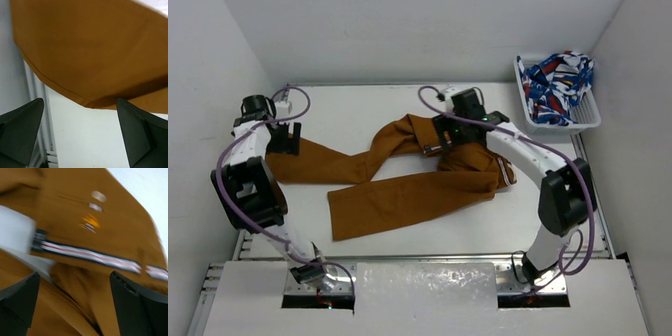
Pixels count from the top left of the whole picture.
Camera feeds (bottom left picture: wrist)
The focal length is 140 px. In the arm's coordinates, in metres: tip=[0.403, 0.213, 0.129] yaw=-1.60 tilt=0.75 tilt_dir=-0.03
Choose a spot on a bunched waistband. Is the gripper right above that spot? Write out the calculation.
Bunched waistband: pixel (95, 255)
Going straight down, the gripper lands at: (74, 263)
Offset right in the picture ≈ 0.035 m
Offset up in the picture ≈ 0.012 m
Picture right, in the arm's axes = (cos(yaw), sin(yaw)) = (cos(-1.60), sin(-1.60)) = (-0.029, -1.000)
Picture up, in the arm's axes = (-sin(yaw), cos(yaw)) = (1.000, -0.029)
Move = offset right · picture right + offset up · picture up = 0.035 · (-0.029, -1.000) + 0.012 · (1.000, -0.029) = (0.011, -0.035) m
New position = tip + move = (0.403, 0.213) + (0.011, -0.035) = (0.414, 0.178) m
Length of the move = √(0.011² + (-0.035)²) = 0.037 m
Lined up (within 0.02 m)? 0.037 ≥ 0.02, so no
